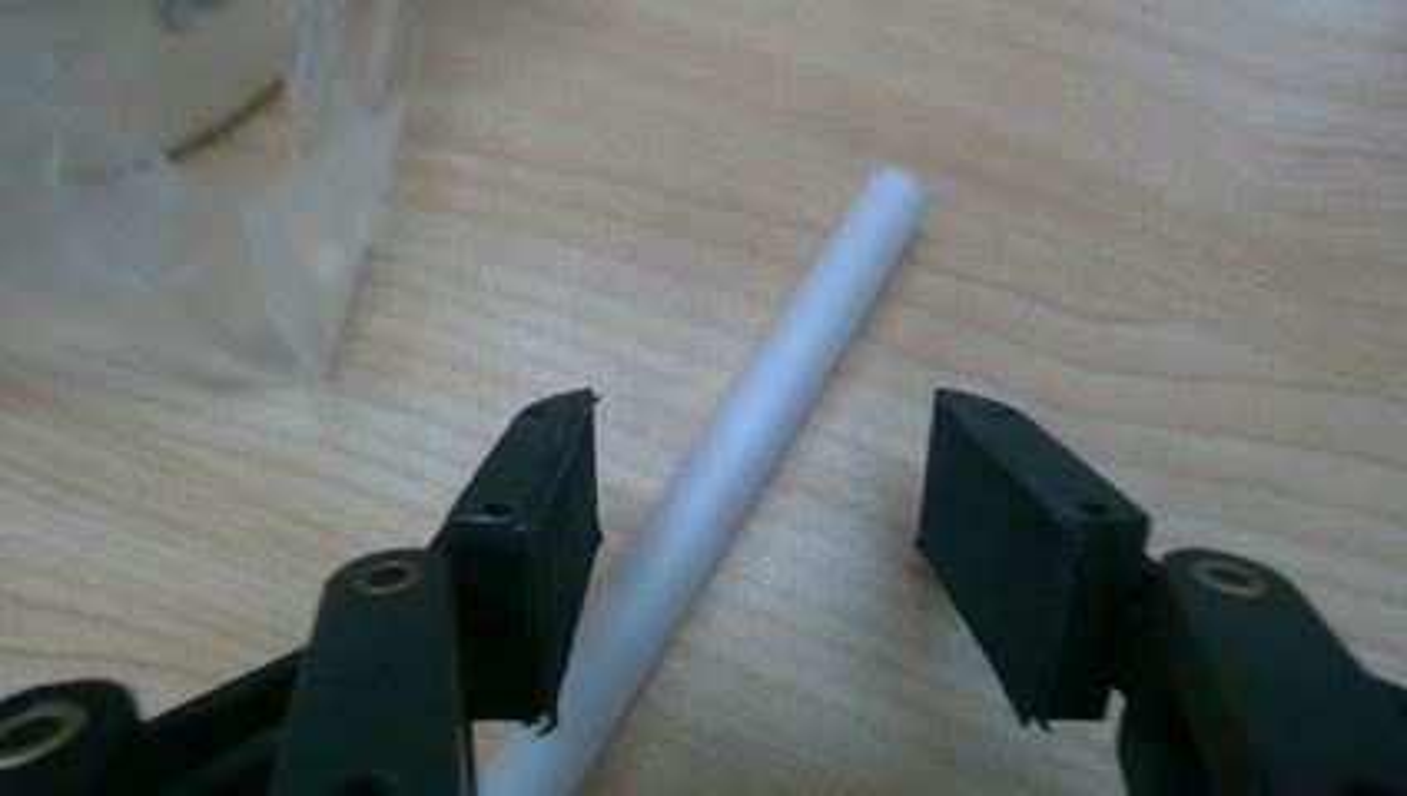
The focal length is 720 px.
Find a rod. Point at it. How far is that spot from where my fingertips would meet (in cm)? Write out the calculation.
Where the fingertips would meet: at (758, 453), depth ≈ 11.2 cm
Rod: at (731, 482), depth ≈ 11.3 cm
Forward = object depth − fingertip depth = 11.3 − 11.2 = 0.1 cm
Right of the fingertips ≈ -0.4 cm
Down from the fingertips ≈ 0.5 cm
Straight-line distance = √(forward² + right² + down²) = √(0.1² + (-0.4)² + 0.5²) = 0.6 cm
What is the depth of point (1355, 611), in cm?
11.1
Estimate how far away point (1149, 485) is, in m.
0.12
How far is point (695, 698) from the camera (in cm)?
11.0
